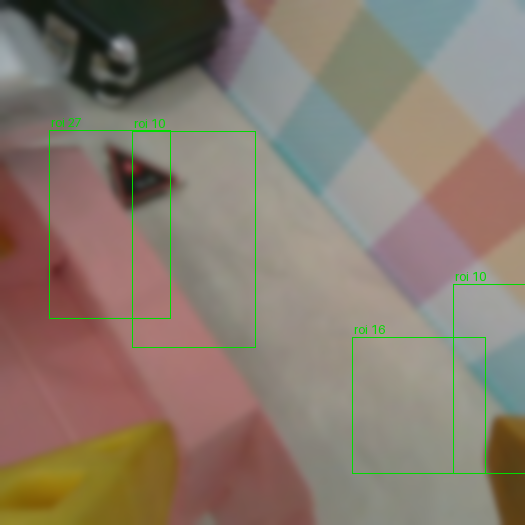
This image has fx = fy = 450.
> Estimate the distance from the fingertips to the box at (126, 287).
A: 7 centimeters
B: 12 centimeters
B
